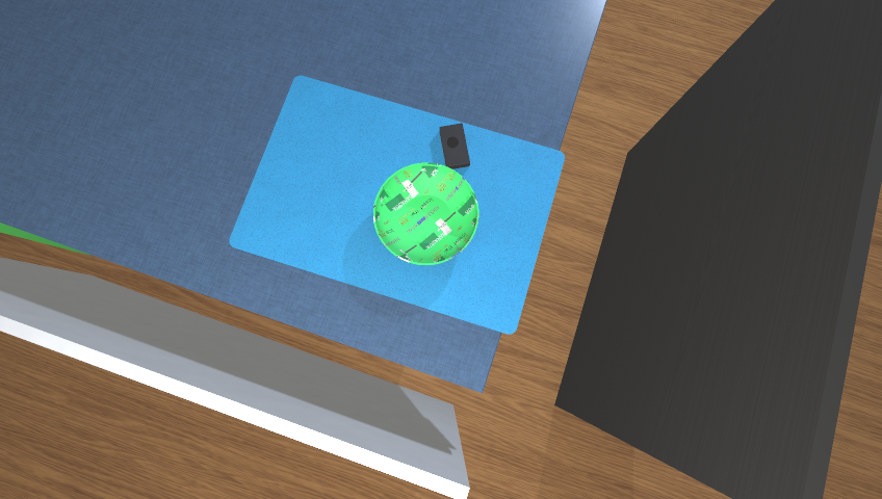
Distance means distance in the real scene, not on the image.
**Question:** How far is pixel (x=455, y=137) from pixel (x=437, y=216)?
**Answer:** 6 in

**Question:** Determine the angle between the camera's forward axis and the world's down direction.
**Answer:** 11°

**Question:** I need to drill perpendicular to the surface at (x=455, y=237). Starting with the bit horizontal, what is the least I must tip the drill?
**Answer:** 59°

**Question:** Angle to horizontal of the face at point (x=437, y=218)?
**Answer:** 0°

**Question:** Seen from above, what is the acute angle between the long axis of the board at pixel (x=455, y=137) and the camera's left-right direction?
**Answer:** 80°

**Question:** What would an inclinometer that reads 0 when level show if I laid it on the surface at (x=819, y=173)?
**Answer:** 90°

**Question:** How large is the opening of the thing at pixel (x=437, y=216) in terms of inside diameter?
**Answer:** 7 in

